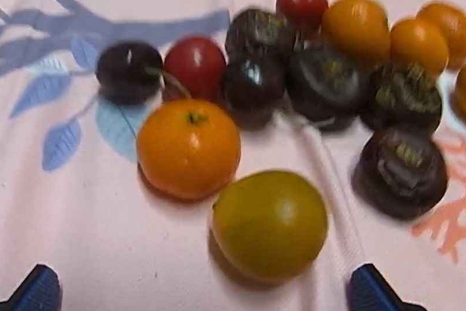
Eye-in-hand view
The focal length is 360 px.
the yellow-green orange at (268, 219) grasp width (meters): 0.034
viewer distance to the yellow-green orange at (268, 219) (meters): 0.099
